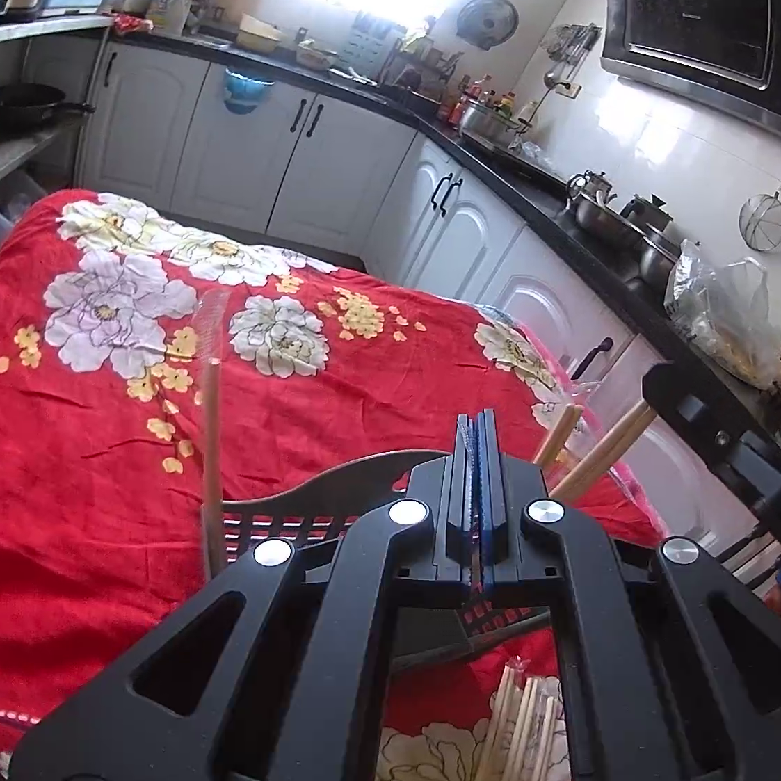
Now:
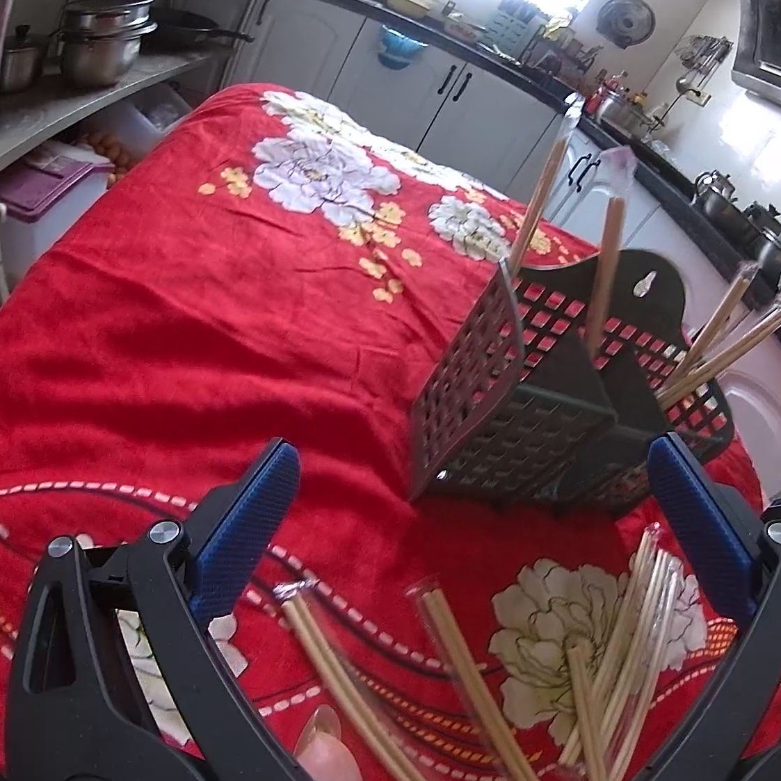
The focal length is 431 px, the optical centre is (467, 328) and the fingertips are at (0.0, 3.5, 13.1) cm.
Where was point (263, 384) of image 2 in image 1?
[71, 610]
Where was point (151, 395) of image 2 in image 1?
out of view
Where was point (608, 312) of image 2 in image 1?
[354, 513]
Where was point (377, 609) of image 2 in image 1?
out of view
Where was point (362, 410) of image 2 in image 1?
[157, 626]
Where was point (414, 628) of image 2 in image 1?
out of view
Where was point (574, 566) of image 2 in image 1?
[416, 730]
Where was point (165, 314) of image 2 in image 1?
out of view
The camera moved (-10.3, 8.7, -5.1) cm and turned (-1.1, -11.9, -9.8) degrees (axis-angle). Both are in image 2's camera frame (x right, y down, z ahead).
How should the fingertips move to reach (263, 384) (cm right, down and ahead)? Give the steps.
In image 1: (71, 610)
Lens distortion: too large to triangulate
Estimated depth ~ 21.7 cm
Right of the camera ~ -11.2 cm
Down from the camera ~ 3.1 cm
From the fingertips = (right, down, depth) - fingertips = (-11.2, 3.1, 21.7) - (0.0, 3.5, 13.1) = (-11.2, -0.4, 8.6) cm
Would the fingertips close on that exact spot? no
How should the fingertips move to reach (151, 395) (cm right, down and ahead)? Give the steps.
In image 1: out of view, so can't triangulate
Estimated depth ~ 17.6 cm
Right of the camera ~ -16.2 cm
Down from the camera ~ 3.4 cm
From the fingertips = (right, down, depth) - fingertips = (-16.2, 3.4, 17.6) - (0.0, 3.5, 13.1) = (-16.2, -0.1, 4.5) cm
Would the fingertips close on that exact spot? no
